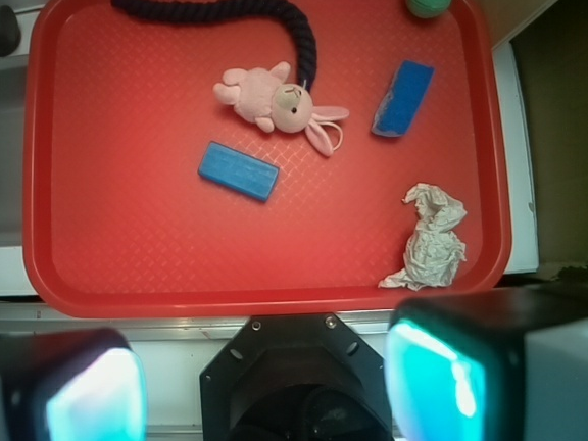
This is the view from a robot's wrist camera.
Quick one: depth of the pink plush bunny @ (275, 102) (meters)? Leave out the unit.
0.274
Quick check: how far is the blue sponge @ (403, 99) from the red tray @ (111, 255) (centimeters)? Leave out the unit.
28.8
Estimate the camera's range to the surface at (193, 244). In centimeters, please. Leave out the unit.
28.6
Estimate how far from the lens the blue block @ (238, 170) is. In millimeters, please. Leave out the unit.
284
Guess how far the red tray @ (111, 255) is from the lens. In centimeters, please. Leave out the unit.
27.9
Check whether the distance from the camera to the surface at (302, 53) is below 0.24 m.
no
